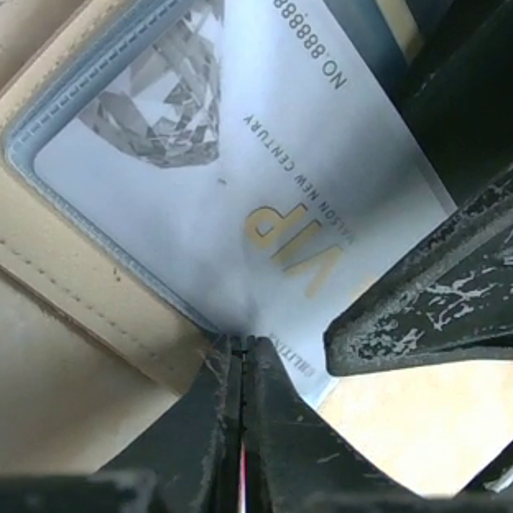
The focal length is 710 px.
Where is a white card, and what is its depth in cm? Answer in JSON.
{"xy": [239, 161], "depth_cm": 13.0}
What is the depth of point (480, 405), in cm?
21.8
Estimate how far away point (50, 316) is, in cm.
13.0
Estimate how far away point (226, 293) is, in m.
0.142
